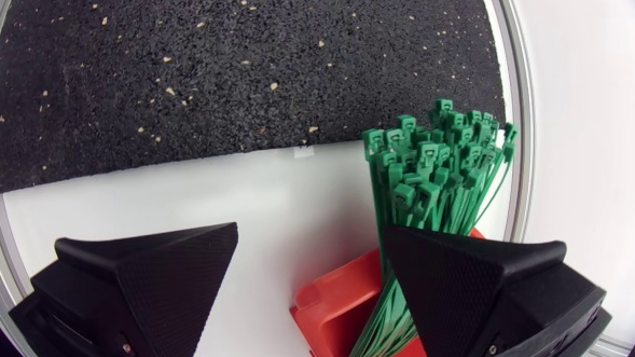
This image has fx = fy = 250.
red box visible: yes
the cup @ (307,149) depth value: not in this picture
pixel (223,330) distance from viewpoint: 0.170 meters
